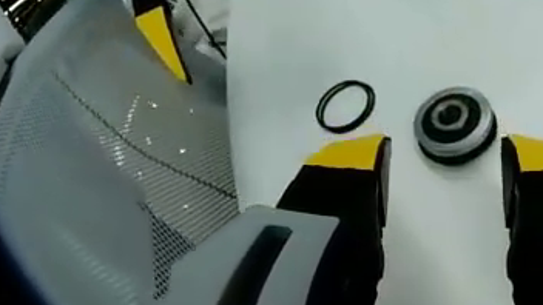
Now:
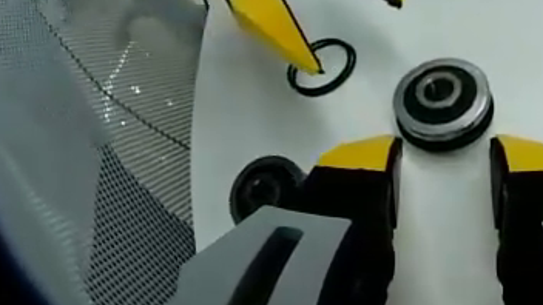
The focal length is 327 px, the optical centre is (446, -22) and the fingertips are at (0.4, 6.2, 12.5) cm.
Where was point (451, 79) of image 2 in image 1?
[459, 105]
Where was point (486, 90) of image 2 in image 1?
[488, 109]
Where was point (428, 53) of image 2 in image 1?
[437, 83]
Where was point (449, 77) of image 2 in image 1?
[457, 104]
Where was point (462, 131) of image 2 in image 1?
[472, 147]
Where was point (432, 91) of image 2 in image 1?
[444, 116]
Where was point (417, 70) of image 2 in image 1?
[430, 100]
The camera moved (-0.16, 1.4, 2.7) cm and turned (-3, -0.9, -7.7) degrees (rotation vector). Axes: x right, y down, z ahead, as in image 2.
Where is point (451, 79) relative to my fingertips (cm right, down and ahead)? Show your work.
In image 1: (459, 105)
Lens distortion: small
Corrected for the turn = (459, 105) rotated by (3, 0.9, 7.7) degrees = (448, 87)
Shift in y = 87 - 79 = 8 px, too small to triangulate
Depth by eye: about 13.6 cm
Right of the camera: about 0.2 cm
Down from the camera: about 4.4 cm
From the fingertips = (right, down, depth) - fingertips = (0.2, 4.4, 13.6) - (0.4, 6.2, 12.5) = (-0.2, -1.8, 1.1) cm
If I closed now, would that point be between the fingertips? no
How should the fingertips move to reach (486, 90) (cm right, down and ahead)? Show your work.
In image 1: (488, 109)
Lens distortion: small
Corrected for the turn = (488, 109) rotated by (3, 0.9, 7.7) degrees = (476, 94)
Shift in x = 476 - 486 = -10 px
Pixels from centre = 476 - 446 = 30 px
Depth = (focal length * move right - pixels from centre * move ahead) / shift = (327 * (-0.16) - 30 * 2.7) / (-10) = (-52.32 - 81) / (-10) = -133.32 / (-10) = 13.3 cm
Right of the camera: about 1.7 cm
Down from the camera: about 4.8 cm
From the fingertips = (right, down, depth) - fingertips = (1.7, 4.8, 13.3) - (0.4, 6.2, 12.5) = (1.3, -1.4, 0.8) cm
If I closed now, would that point be between the fingertips? maybe
